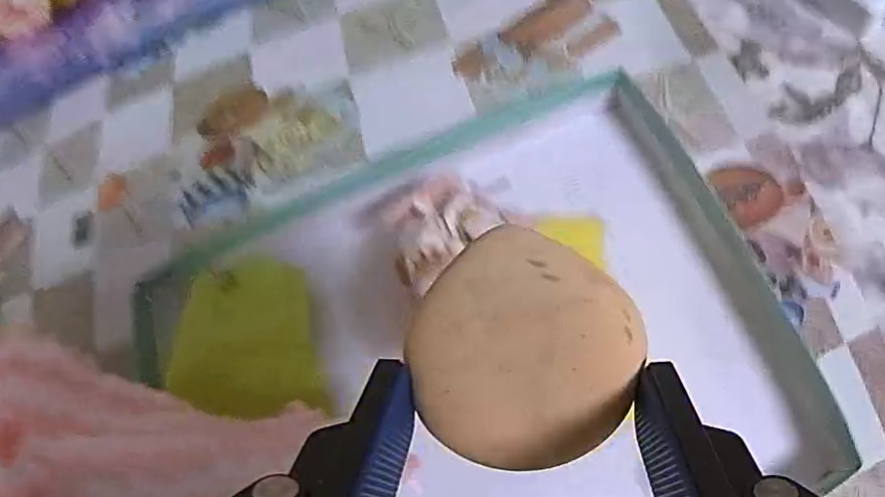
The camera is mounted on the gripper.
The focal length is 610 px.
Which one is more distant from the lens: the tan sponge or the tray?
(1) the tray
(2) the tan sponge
(1)
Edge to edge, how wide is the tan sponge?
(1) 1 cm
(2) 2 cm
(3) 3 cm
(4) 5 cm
(4)
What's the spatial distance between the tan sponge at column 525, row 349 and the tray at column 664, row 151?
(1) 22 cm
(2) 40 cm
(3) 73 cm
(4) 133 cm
(1)
